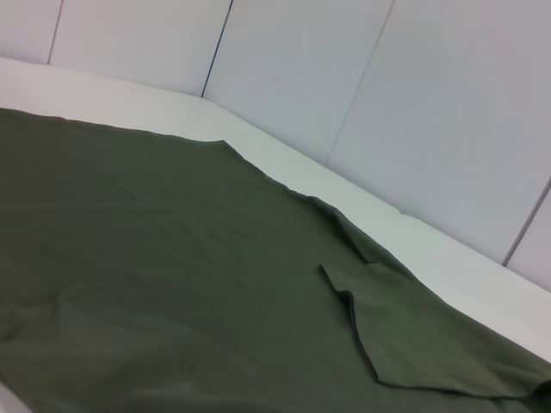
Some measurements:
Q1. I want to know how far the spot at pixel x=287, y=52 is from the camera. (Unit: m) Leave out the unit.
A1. 1.136

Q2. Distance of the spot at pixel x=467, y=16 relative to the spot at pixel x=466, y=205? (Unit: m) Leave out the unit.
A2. 0.319

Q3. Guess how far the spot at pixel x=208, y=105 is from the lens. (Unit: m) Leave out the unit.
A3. 1.209

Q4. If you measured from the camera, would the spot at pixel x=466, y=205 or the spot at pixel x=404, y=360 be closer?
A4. spot at pixel x=404, y=360

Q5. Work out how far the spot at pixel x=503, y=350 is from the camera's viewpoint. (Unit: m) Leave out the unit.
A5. 0.509

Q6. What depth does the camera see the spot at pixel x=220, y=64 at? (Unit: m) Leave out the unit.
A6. 1.253

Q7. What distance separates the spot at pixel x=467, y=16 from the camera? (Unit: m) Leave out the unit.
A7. 0.895

